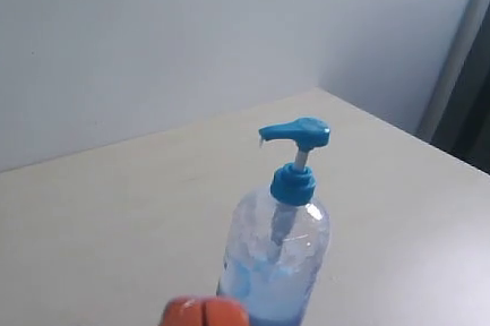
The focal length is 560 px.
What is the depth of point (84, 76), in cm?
77.8
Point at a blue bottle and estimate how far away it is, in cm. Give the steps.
Location: (277, 240)
Edge pixels: (232, 223), (325, 252)
Size in the image = √((325 − 232)² + (252 − 223)²) = 97 px
Physical size ≈ 8.1 cm
Distance = focal length × physical size / size in the image = 560 × 8.1 / 97 = 46.8 cm
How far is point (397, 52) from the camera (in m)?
1.32
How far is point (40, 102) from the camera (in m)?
0.75
